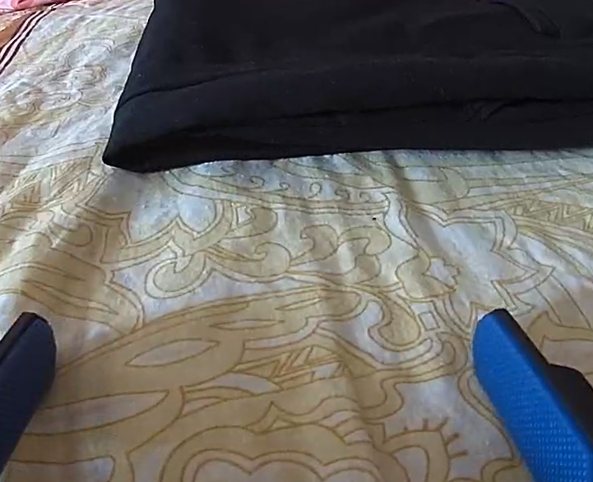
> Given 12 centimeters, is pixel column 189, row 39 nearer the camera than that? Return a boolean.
False
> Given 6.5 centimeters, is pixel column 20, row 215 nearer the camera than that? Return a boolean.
False
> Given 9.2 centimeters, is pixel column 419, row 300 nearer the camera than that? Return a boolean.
False
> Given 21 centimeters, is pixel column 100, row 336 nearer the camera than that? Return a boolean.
True
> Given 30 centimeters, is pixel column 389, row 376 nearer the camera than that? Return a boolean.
True
